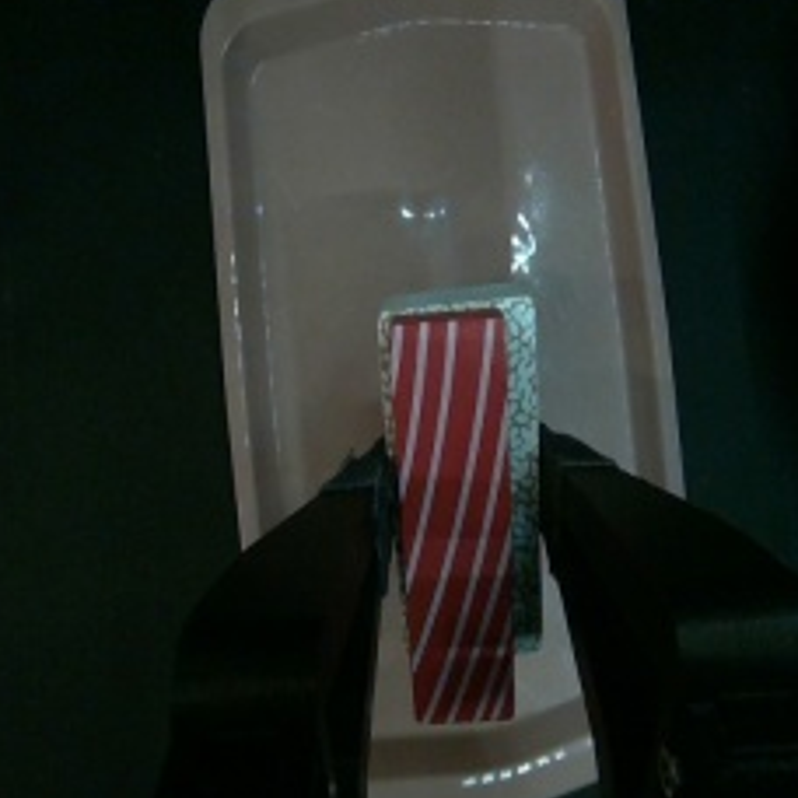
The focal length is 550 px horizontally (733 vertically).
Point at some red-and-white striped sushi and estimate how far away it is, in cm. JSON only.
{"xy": [460, 512], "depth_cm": 11.3}
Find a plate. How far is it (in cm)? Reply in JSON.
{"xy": [407, 92], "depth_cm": 22.2}
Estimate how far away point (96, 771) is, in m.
0.19
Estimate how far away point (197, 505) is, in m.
0.20
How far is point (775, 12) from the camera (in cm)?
24.6
